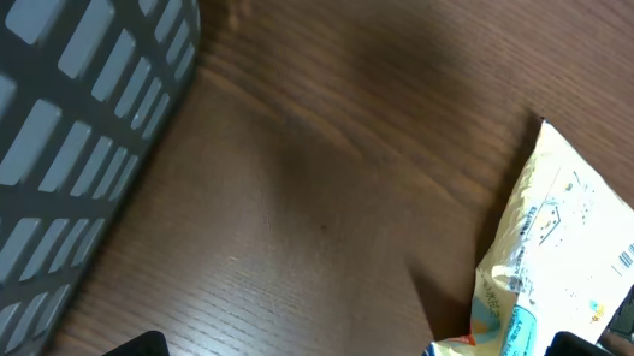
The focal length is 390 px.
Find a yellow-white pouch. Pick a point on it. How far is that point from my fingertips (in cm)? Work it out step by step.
Where the fingertips would meet: at (350, 355), depth ≈ 9.5 cm
Yellow-white pouch: at (574, 247), depth ≈ 24.9 cm
Forward = object depth − fingertip depth = 24.9 − 9.5 = 15.4 cm
Right of the fingertips ≈ 14.2 cm
Down from the fingertips ≈ -1.4 cm
Total distance = √(forward² + right² + down²) = √(15.4² + 14.2² + (-1.4)²) = 21.0 cm
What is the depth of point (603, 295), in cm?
26.3
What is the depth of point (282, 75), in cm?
26.9
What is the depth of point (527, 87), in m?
0.302
